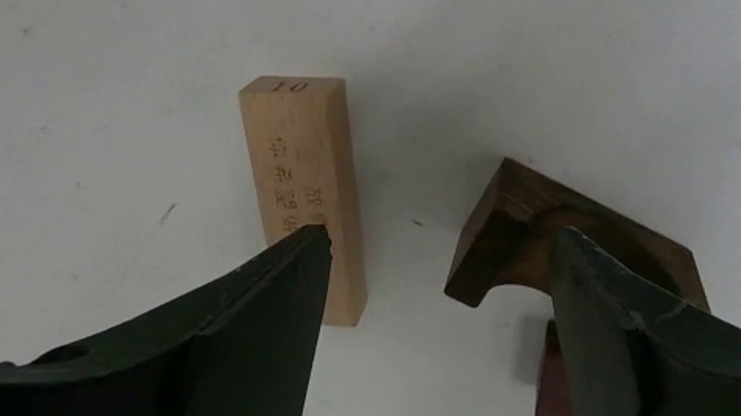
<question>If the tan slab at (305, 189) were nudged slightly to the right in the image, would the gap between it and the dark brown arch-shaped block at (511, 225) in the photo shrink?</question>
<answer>yes</answer>
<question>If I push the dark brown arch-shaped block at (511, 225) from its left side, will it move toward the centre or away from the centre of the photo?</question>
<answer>away from the centre</answer>
